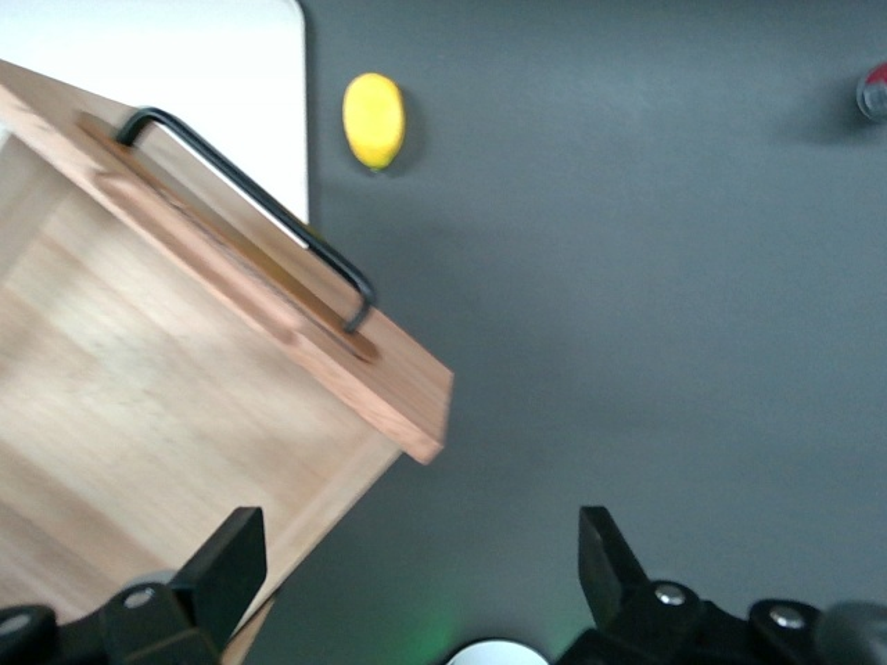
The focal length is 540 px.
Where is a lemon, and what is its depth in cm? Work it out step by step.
Location: (374, 121)
Edges: (373, 72), (373, 169)
Apparent size = 169 − 72 = 97 px
Real size ≈ 8.6 cm
Depth = focal length × real size / apparent size = 540 × 8.6 / 97 = 47.9 cm
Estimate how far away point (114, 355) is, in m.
0.336
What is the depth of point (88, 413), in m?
0.347
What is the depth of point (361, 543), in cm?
64.5
